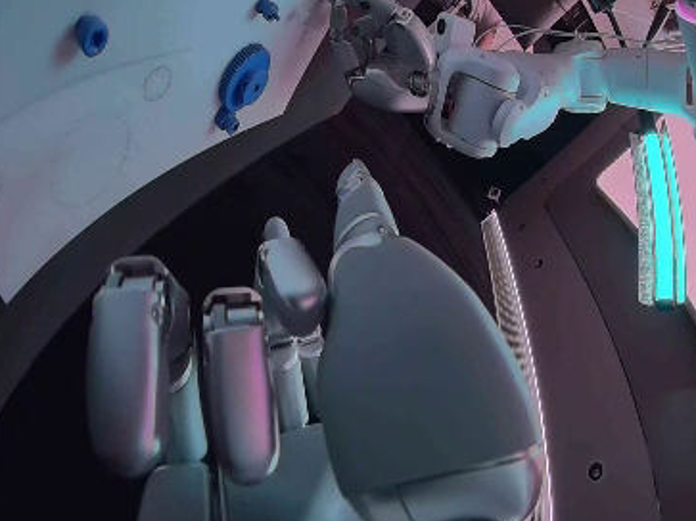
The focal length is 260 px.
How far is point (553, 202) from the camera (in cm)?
192.5
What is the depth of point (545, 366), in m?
1.313
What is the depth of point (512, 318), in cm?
172.1
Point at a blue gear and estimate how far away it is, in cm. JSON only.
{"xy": [246, 77], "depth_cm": 20.3}
